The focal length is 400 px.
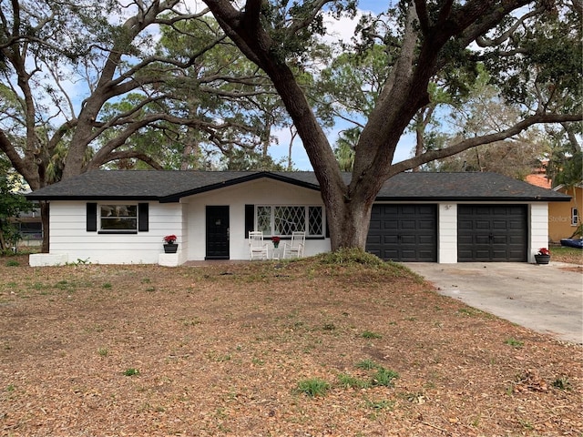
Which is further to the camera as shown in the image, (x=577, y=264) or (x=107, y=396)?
(x=577, y=264)

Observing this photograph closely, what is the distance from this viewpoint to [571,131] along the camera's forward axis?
13.9 meters

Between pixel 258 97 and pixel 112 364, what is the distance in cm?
1647

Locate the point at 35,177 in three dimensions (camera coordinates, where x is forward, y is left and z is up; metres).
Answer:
(16.50, 10.47, 1.66)

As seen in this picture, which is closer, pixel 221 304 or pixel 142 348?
pixel 142 348

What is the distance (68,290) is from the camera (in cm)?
835

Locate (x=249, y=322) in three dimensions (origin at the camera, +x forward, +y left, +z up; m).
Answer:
(5.66, 0.59, -1.46)

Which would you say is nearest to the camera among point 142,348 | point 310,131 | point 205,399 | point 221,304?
point 205,399

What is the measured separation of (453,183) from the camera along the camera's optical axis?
48.9 feet

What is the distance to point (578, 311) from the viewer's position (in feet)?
21.4

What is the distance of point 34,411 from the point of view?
3.07 m

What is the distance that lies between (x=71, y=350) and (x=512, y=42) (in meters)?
11.9

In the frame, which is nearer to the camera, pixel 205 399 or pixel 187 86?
pixel 205 399

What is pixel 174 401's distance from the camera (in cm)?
321

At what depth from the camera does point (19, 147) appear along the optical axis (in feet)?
71.8

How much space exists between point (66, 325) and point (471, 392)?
16.8ft

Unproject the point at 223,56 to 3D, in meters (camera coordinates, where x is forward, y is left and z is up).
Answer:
(19.52, 3.28, 7.81)

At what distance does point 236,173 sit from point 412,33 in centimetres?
843

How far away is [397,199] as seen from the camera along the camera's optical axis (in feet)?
44.3

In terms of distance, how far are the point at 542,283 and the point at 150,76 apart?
15999 millimetres

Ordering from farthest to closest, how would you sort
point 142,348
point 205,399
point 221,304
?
point 221,304
point 142,348
point 205,399

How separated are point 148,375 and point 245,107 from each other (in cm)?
1638

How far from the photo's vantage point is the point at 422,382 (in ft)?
11.7
